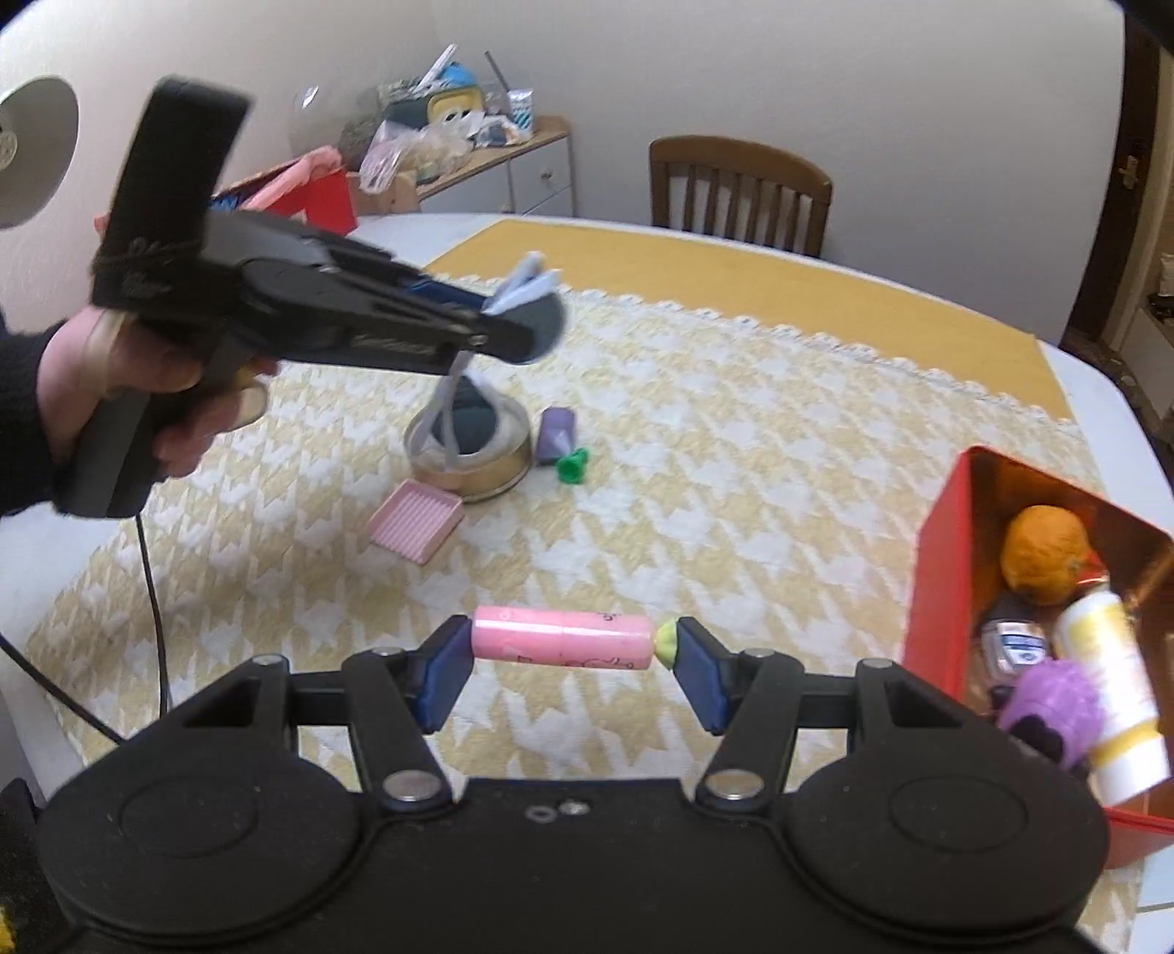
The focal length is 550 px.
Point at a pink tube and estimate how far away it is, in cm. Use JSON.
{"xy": [548, 637], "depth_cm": 13.9}
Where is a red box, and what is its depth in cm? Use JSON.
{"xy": [988, 488], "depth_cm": 23.8}
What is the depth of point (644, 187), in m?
1.154
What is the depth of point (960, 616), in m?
0.168
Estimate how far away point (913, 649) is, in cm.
21.1
